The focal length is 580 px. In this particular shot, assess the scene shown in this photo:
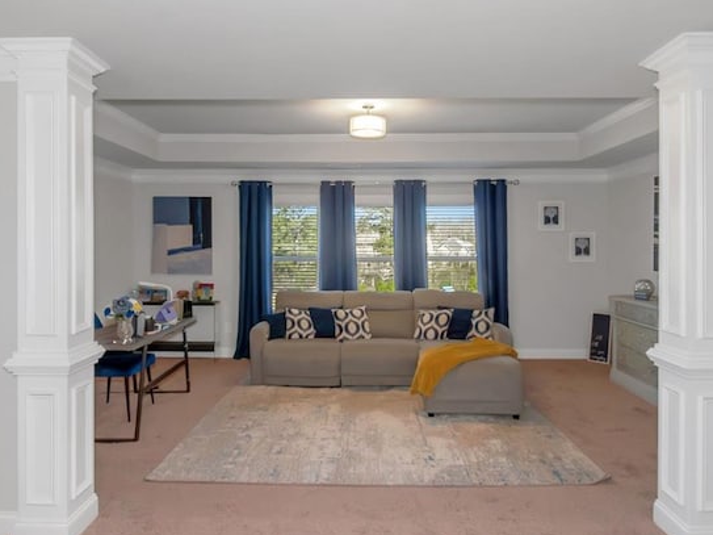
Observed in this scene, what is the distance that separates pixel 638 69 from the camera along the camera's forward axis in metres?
3.26

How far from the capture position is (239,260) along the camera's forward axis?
24.8 feet

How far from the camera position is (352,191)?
295 inches

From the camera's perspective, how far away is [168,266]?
24.9 ft

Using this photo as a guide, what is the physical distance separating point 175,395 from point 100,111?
2773 millimetres

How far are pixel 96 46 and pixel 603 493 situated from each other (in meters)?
3.76

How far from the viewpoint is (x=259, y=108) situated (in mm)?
5394

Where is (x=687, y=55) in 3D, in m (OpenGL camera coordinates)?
(1.58, 1.01, -2.87)

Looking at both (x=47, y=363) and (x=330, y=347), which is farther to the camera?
(x=330, y=347)

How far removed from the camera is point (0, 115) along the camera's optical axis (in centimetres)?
290

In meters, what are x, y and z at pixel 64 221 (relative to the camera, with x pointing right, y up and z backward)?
(-1.43, 0.23, -2.81)

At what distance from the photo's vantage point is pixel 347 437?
4.49m

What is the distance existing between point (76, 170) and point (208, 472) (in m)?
2.07

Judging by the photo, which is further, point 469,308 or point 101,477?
point 469,308

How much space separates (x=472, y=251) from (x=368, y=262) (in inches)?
53.3

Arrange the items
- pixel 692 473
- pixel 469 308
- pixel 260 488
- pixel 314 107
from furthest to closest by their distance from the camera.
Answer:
1. pixel 469 308
2. pixel 314 107
3. pixel 260 488
4. pixel 692 473

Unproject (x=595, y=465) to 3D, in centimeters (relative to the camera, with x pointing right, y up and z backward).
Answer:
(159, -132, -398)

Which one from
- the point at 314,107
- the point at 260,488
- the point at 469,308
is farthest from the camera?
the point at 469,308

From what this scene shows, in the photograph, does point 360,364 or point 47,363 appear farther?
point 360,364

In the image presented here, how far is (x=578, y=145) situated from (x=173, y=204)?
4.98m

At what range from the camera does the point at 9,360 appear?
9.14ft

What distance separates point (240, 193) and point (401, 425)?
390 cm

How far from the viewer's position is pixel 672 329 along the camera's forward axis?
3056 millimetres
